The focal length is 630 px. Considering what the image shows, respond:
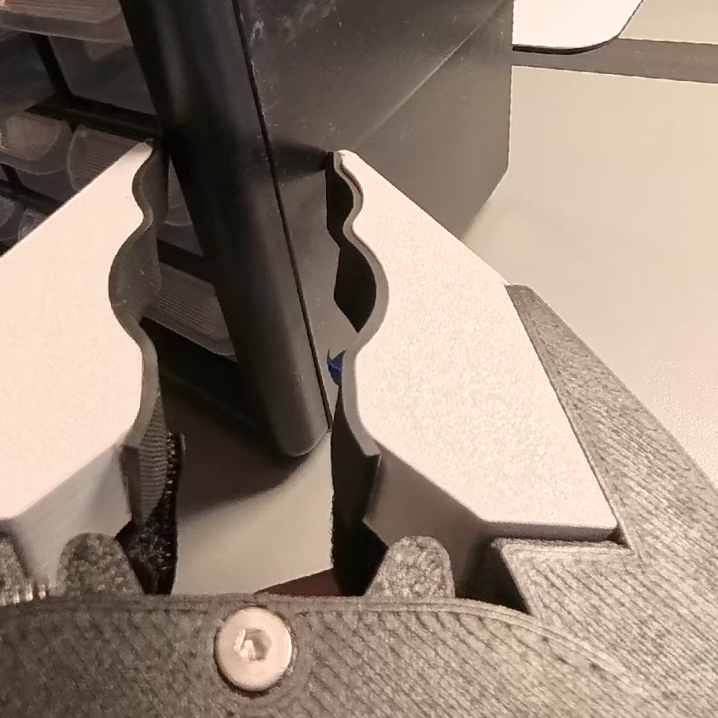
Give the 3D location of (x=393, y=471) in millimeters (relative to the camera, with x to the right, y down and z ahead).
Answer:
(3, 11, 76)

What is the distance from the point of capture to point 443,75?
18.8cm

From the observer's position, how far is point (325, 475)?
211 mm

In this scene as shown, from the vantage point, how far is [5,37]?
5.57 inches

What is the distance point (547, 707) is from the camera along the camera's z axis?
0.190 feet

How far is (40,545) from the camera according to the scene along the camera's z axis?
2.58 inches

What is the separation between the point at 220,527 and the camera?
0.202m

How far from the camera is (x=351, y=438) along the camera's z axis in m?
0.078

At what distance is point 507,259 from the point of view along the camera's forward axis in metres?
0.263

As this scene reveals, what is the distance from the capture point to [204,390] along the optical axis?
0.209m
